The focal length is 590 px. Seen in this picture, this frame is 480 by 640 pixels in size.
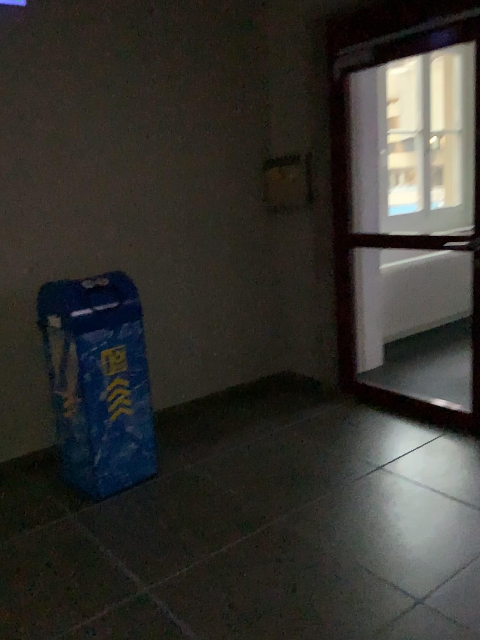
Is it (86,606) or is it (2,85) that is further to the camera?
(2,85)

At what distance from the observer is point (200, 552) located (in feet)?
7.98

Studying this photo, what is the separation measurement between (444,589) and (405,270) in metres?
3.09

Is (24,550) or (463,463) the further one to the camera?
(463,463)

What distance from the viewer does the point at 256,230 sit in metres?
4.20

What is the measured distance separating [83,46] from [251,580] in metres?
2.83

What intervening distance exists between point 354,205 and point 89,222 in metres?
1.84

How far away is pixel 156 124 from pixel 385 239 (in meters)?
1.55

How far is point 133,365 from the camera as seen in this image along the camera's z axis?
2.92 metres

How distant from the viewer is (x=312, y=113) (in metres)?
3.95

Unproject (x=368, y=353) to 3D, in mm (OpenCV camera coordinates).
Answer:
(974, 258, 4514)

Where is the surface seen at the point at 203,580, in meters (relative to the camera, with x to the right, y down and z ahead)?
(-0.14, 0.99, 2.26)

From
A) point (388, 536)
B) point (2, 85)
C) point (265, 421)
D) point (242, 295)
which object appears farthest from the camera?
point (242, 295)

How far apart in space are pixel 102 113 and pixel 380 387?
2.42 metres

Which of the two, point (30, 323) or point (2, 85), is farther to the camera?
point (30, 323)

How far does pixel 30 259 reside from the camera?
3.23 metres

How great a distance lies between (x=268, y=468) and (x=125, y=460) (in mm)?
737

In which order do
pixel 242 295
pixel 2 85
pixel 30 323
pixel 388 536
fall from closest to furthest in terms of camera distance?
pixel 388 536 < pixel 2 85 < pixel 30 323 < pixel 242 295

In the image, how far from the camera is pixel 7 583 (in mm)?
2321

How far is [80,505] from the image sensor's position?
2.87 m

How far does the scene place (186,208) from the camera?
12.5 ft

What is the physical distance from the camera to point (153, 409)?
153 inches

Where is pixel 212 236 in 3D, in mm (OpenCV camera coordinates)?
(-187, -557, 3964)
